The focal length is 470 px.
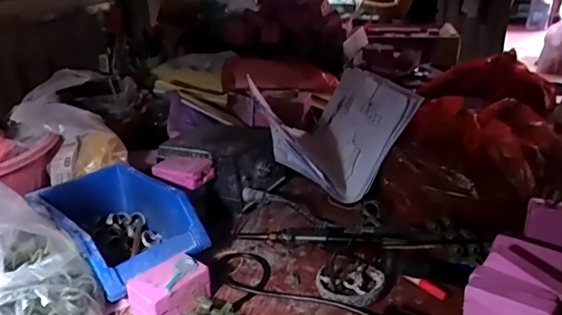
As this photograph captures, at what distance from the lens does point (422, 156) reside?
1.955ft

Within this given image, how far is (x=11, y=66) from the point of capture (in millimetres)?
1525

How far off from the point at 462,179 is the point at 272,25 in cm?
59.6

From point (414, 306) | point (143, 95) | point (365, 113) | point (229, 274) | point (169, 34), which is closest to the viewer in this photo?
point (414, 306)

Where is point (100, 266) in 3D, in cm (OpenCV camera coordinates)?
(-17.1, 10.3, 44.3)

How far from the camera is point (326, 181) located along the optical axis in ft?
1.96

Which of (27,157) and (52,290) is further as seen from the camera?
(27,157)

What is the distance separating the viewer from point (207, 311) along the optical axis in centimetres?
44.0

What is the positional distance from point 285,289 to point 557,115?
94.1cm

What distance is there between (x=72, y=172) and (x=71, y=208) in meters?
0.06

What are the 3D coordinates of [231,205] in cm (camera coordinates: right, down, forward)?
(-6.6, 6.4, 62.0)

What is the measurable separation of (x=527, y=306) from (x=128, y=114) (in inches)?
23.79

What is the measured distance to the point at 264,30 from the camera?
3.407 feet

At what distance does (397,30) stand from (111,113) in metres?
2.16

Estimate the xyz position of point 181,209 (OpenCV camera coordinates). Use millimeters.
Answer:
(-111, 58, 523)

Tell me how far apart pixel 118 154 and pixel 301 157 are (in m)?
0.25

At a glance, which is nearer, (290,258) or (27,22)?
(290,258)

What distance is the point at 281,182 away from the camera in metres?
0.70

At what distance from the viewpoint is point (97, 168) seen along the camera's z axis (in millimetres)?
605

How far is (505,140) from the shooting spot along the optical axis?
1.817ft

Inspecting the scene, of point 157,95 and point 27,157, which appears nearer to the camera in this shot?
point 27,157

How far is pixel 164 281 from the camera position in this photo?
1.448 feet

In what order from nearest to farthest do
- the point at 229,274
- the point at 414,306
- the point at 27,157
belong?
the point at 414,306
the point at 229,274
the point at 27,157
